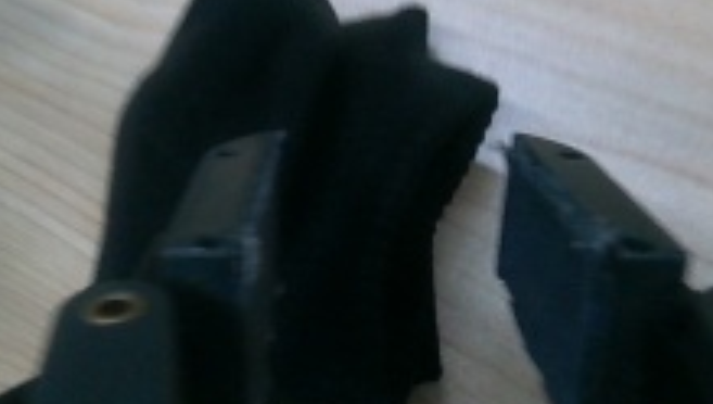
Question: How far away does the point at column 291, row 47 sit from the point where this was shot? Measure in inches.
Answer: I'd estimate 5.1 in.

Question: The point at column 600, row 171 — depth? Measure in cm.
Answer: Its depth is about 9.3 cm.

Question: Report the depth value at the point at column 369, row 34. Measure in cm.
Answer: It's roughly 13.7 cm from the lens.

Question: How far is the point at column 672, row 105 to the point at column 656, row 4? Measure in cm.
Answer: That's roughly 2.6 cm.

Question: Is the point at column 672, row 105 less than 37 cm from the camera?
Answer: yes

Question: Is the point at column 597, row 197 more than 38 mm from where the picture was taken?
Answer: yes

